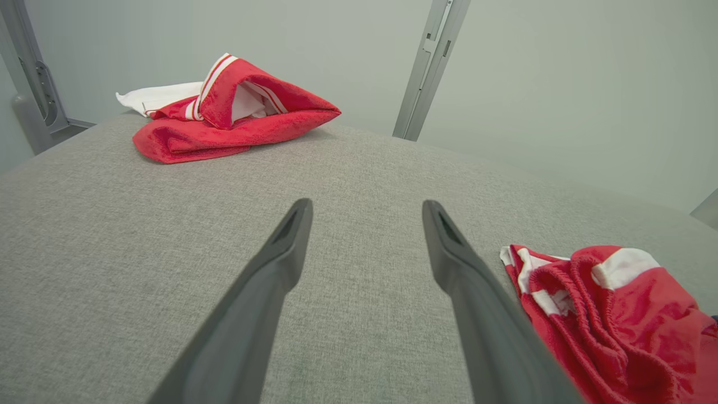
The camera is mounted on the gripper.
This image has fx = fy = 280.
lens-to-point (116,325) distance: 15.2 centimeters
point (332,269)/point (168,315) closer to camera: point (168,315)
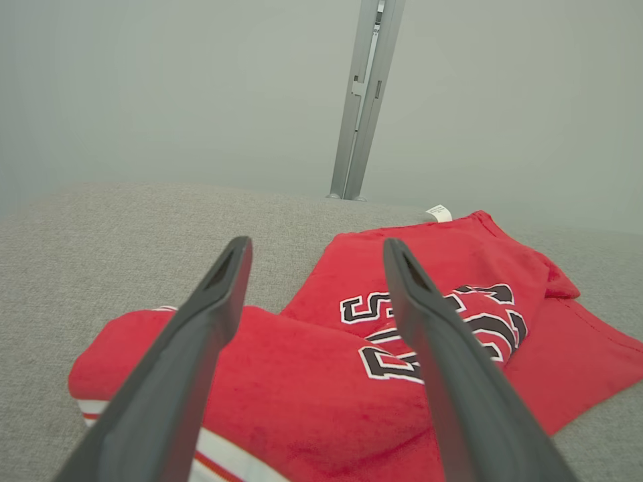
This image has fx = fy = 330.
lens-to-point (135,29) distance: 58.1 centimeters
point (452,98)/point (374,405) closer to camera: point (374,405)
